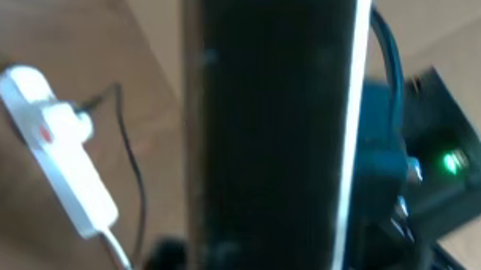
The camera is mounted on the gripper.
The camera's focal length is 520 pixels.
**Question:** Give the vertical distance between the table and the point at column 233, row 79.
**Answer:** 381 mm

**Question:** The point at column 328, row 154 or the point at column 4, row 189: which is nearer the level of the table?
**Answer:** the point at column 4, row 189

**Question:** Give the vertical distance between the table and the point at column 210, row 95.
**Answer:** 378 mm

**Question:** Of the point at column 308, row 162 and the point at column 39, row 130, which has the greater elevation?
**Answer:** the point at column 308, row 162

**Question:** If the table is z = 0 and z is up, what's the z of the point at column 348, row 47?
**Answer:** 391 mm

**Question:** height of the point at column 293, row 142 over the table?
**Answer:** 383 mm

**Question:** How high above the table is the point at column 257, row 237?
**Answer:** 375 mm

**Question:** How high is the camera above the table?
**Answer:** 394 mm

